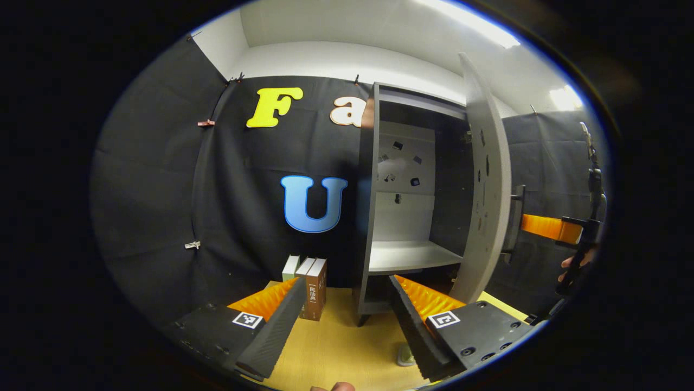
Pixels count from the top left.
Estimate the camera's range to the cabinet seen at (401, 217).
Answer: about 781 mm
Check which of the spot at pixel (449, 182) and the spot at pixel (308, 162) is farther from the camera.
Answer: the spot at pixel (308, 162)
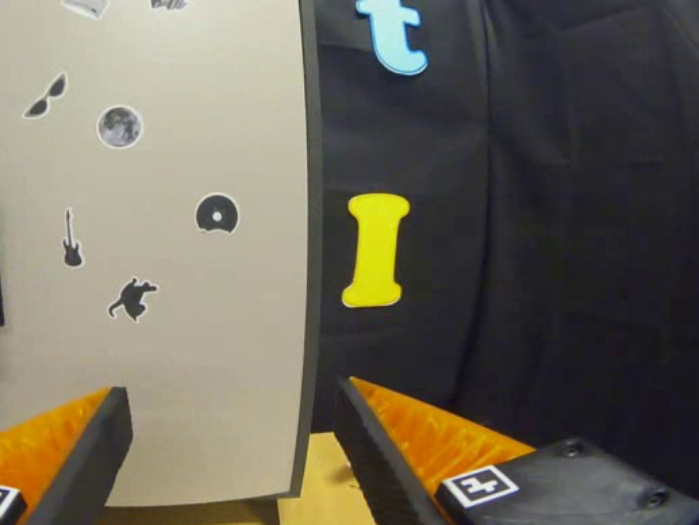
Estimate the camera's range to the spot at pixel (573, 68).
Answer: about 377 mm
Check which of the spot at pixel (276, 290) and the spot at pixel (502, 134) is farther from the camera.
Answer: the spot at pixel (502, 134)
